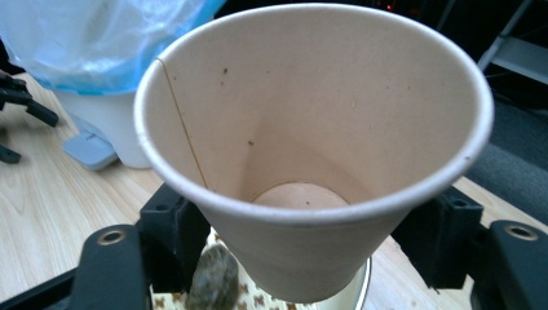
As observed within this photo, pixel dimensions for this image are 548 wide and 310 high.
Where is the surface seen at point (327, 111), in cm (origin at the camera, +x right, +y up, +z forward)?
(1.9, 1.5, 10.0)

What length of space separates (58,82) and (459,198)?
32.3 cm

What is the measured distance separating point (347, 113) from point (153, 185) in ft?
1.05

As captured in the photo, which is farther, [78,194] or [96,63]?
[78,194]

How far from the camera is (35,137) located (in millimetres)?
400

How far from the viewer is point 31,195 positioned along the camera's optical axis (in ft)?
1.10

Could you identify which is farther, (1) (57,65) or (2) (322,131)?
(1) (57,65)

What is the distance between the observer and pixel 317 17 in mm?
83

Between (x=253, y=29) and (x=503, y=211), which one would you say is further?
(x=503, y=211)

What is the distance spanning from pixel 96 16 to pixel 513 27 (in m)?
1.88

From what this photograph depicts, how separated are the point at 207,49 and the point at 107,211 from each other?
1.053ft

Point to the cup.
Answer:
[310, 149]

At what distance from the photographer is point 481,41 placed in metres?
1.70

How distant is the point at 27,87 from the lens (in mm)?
480

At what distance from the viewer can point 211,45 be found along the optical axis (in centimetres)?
7.9

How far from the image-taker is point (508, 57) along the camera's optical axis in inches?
58.98

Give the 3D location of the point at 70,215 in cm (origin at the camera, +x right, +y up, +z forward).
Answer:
(-23.5, -7.0, 32.2)

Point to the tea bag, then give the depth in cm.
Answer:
[210,278], 17.0 cm

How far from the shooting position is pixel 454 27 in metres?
1.73
